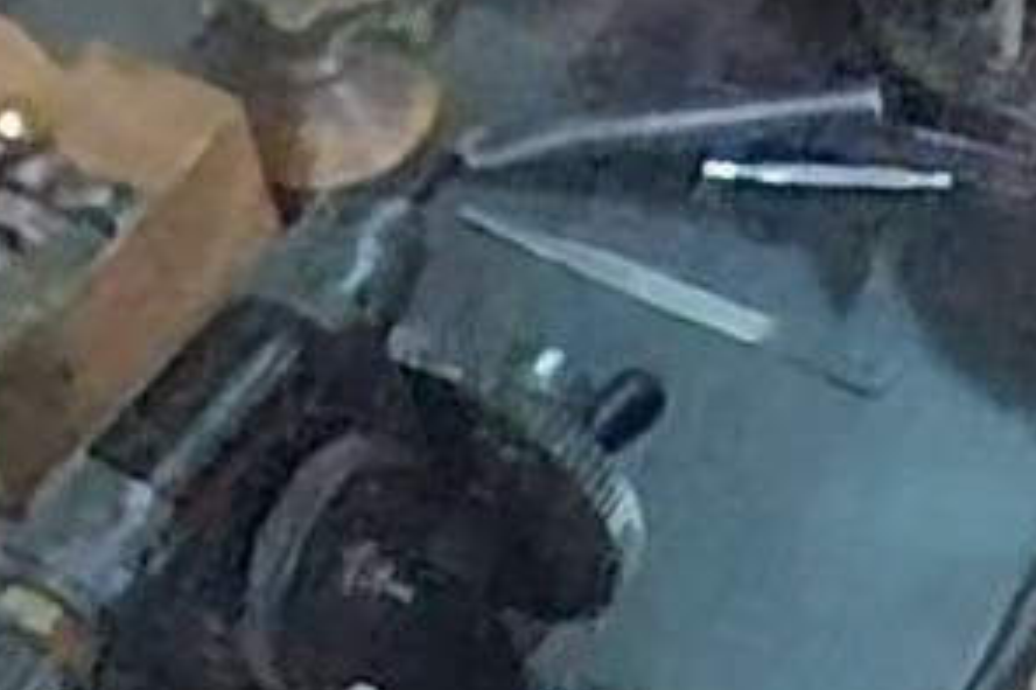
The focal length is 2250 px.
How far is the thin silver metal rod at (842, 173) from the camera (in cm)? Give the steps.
Endpoints: (699, 172), (954, 175)
Physical size ≈ 7.9 cm
Size in pixels = √((954 − 699)² + (175 − 172)²) = 255 px
Depth = focal length × physical size ÷ size in pixels = 2250 × 7.9 ÷ 255 = 69.7 cm
